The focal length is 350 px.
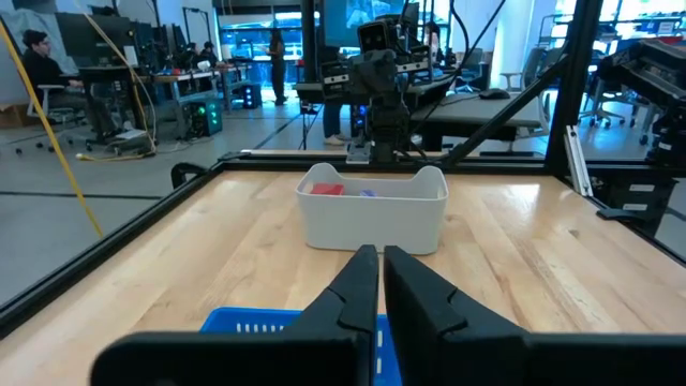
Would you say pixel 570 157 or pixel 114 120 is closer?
pixel 570 157

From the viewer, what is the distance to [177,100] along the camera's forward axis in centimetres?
365.2

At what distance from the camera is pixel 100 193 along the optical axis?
2.702 m

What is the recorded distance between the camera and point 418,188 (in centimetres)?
54.5

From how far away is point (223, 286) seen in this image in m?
0.409

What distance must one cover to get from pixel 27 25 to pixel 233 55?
1.993m

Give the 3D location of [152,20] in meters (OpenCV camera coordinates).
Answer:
(-2.217, -2.015, 3.946)

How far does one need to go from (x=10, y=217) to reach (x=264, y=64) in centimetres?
314.6

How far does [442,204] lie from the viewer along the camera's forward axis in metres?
0.418

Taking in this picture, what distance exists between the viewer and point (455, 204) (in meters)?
0.616

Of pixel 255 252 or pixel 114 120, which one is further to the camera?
pixel 114 120

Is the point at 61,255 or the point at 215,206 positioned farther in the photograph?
the point at 61,255

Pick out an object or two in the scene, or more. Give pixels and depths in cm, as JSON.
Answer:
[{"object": "bin", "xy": [373, 206], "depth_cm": 42.9}]

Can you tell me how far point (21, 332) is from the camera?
0.344m

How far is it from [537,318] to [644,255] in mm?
228

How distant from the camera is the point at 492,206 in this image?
603 mm

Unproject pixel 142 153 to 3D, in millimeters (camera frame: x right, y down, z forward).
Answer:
(-2096, -437, 3546)

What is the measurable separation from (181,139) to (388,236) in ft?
13.036
